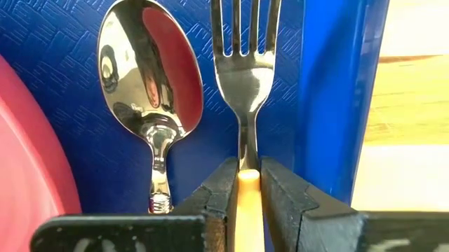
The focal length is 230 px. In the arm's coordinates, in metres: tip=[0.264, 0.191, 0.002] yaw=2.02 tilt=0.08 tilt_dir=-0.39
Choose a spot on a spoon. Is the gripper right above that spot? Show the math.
Spoon: pixel (149, 77)
Where the gripper would land: (250, 164)
Gap right in the picture ≈ -0.045 m
Gap up in the picture ≈ 0.040 m
Picture right, in the arm's axes = (cos(yaw), sin(yaw)) = (cos(2.02), sin(2.02)) = (-0.434, 0.901)
Picture up, in the arm's axes = (-sin(yaw), cos(yaw)) = (-0.901, -0.434)
Move = gap right × picture right + gap up × picture up = -0.045 × (-0.434, 0.901) + 0.040 × (-0.901, -0.434) = (-0.017, -0.058) m
Target = tip + move = (0.264, 0.191) + (-0.017, -0.058) = (0.247, 0.133) m
Length of the move = √((-0.017)² + (-0.058)²) = 0.060 m
Lined up (within 0.02 m)? 0.060 ≥ 0.02, so no
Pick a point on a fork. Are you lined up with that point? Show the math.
Fork: pixel (244, 63)
Where the gripper would land: (250, 164)
Gap right in the picture ≈ -0.004 m
Gap up in the picture ≈ 0.046 m
Picture right, in the arm's axes = (cos(yaw), sin(yaw)) = (cos(2.02), sin(2.02)) = (-0.434, 0.901)
Picture up, in the arm's axes = (-sin(yaw), cos(yaw)) = (-0.901, -0.434)
Move = gap right × picture right + gap up × picture up = -0.004 × (-0.434, 0.901) + 0.046 × (-0.901, -0.434) = (-0.040, -0.024) m
Target = tip + move = (0.264, 0.191) + (-0.040, -0.024) = (0.224, 0.167) m
Length of the move = √((-0.040)² + (-0.024)²) = 0.047 m
Lined up (within 0.02 m)? 0.047 ≥ 0.02, so no
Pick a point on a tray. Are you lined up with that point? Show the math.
Tray: pixel (330, 105)
Where the gripper would land: (250, 164)
Gap right in the picture ≈ 0.032 m
Gap up in the picture ≈ 0.031 m
Picture right, in the arm's axes = (cos(yaw), sin(yaw)) = (cos(2.02), sin(2.02)) = (-0.434, 0.901)
Picture up, in the arm's axes = (-sin(yaw), cos(yaw)) = (-0.901, -0.434)
Move = gap right × picture right + gap up × picture up = 0.032 × (-0.434, 0.901) + 0.031 × (-0.901, -0.434) = (-0.042, 0.015) m
Target = tip + move = (0.264, 0.191) + (-0.042, 0.015) = (0.222, 0.206) m
Length of the move = √((-0.042)² + 0.015²) = 0.045 m
Lined up (within 0.02 m)? 0.045 ≥ 0.02, so no
